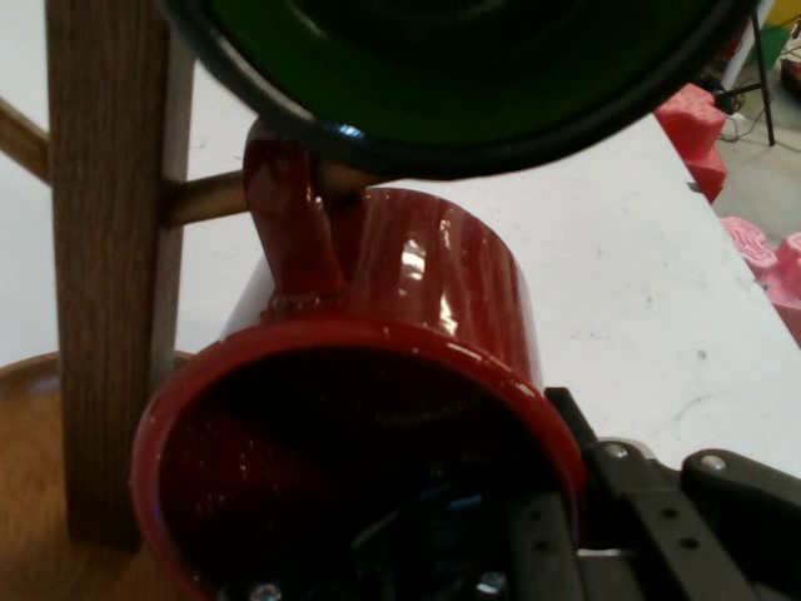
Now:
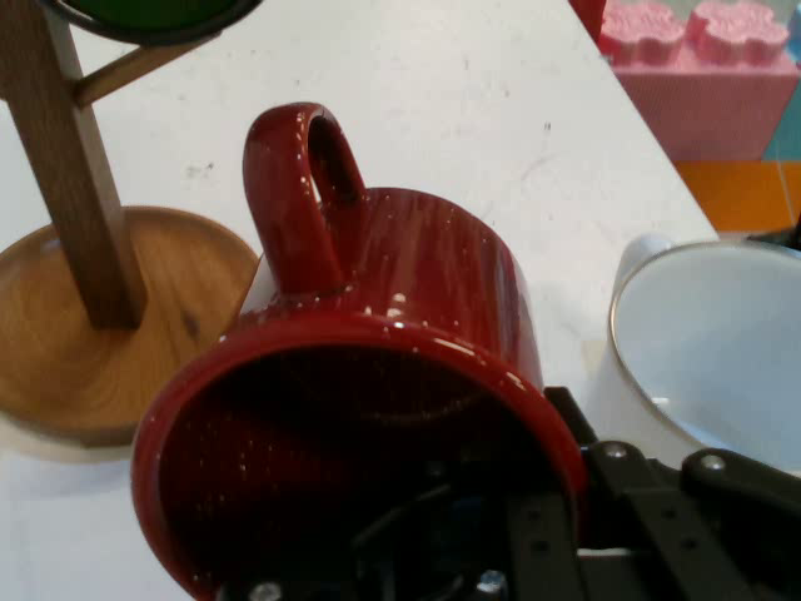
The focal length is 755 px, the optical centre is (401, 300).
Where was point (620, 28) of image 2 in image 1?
hidden
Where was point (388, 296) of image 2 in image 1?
moved
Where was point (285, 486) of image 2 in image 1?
moved
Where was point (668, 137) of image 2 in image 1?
hidden
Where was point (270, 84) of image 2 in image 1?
hidden
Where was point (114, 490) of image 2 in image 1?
out of view
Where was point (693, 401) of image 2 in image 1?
out of view
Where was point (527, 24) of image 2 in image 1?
[668, 223]
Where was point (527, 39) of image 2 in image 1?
[669, 240]
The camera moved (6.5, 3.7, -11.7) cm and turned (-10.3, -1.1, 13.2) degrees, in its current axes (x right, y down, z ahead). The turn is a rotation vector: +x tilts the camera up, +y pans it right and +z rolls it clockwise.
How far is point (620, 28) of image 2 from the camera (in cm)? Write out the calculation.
Same point in image 1: hidden, so can't triangulate
Depth ≈ 104.3 cm
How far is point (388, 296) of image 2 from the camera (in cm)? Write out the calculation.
Same point in image 1: it moved, so can't triangulate
Depth ≈ 13.1 cm
